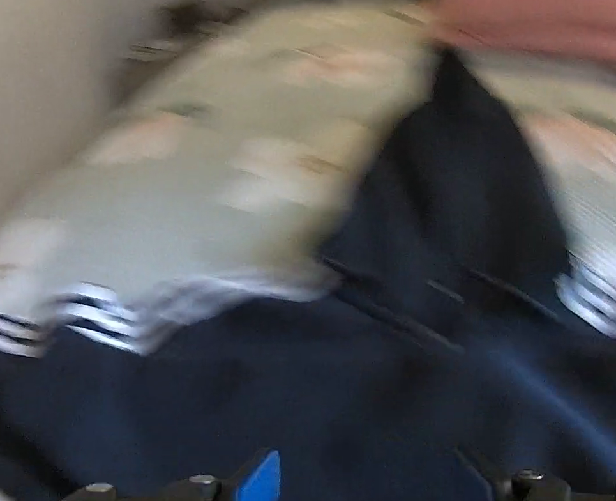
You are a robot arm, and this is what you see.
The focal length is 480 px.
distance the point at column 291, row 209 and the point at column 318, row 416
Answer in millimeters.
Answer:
My estimate is 247 millimeters.
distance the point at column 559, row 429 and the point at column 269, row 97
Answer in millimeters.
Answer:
My estimate is 645 millimeters.
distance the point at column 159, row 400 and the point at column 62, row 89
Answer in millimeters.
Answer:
My estimate is 1577 millimeters.
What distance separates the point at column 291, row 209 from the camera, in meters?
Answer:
Looks like 0.484 meters.
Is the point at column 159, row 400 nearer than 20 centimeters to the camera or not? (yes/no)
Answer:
No.
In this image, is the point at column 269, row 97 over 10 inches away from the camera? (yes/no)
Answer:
Yes.
